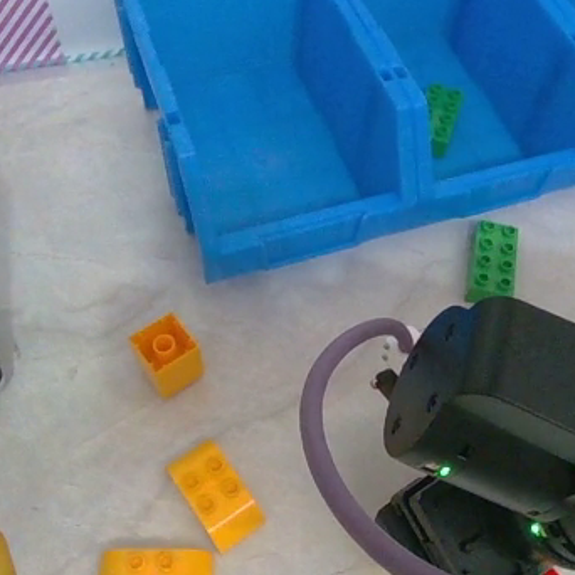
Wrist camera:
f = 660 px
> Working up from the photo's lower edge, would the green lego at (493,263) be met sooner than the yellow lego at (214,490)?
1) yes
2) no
2) no
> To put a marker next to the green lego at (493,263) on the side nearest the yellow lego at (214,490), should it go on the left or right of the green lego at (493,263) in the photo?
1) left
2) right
1) left
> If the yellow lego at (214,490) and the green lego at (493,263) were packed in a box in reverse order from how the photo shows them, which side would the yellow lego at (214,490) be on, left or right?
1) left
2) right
2) right
